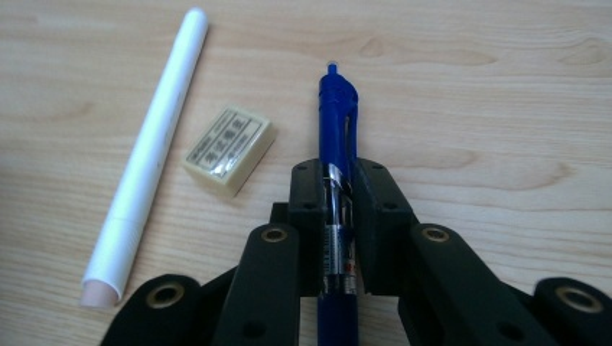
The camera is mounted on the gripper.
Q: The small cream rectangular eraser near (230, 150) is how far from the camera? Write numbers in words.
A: One hundred nineteen millimetres
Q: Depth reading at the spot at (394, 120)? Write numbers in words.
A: One hundred thirty-six millimetres
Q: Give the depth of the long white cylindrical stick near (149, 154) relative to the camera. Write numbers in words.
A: One hundred twenty-three millimetres
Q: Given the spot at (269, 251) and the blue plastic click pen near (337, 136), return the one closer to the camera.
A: The spot at (269, 251)
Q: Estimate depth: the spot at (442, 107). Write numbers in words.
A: One hundred thirty-eight millimetres
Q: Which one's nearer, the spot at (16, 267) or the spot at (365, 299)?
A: The spot at (365, 299)
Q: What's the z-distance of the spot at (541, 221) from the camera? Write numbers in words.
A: One hundred eleven millimetres
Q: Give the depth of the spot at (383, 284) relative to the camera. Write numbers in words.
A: Seventy-six millimetres
